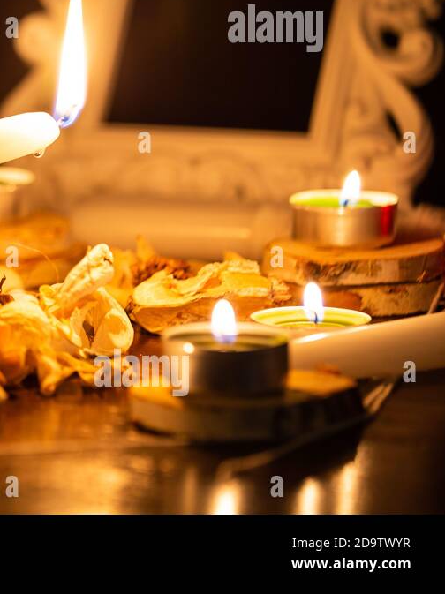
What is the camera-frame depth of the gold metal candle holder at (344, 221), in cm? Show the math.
Opposite edges: (290, 214), (396, 218)
Actual size across the view: about 3.8 cm
Size in the image = sqrt((396 - 290)^2 + (218 - 214)^2) = 106 px
Focal length: about 2930 px
Depth = focal length * actual size / size in the image = 2930 * 3.8 / 106 = 105.0 cm
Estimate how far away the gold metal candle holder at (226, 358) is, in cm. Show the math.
Opposite edges: (161, 353), (289, 355)
Actual size across the view: about 4.0 cm
Size in the image = sqrt((289 - 161)^2 + (355 - 353)^2) = 128 px
Depth = focal length * actual size / size in the image = 2930 * 4.0 / 128 = 91.6 cm
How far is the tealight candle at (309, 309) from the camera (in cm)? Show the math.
Opposite edges: (250, 316), (371, 320)
Actual size across the view: about 4.1 cm
Size in the image = sqrt((371 - 250)^2 + (320 - 316)^2) = 121 px
Depth = focal length * actual size / size in the image = 2930 * 4.1 / 121 = 99.3 cm
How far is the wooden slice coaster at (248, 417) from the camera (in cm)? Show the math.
Opposite edges: (131, 421), (363, 398)
Actual size across the view: about 7.2 cm
Size in the image = sqrt((363 - 131)^2 + (421 - 398)^2) = 233 px
Depth = focal length * actual size / size in the image = 2930 * 7.2 / 233 = 90.5 cm
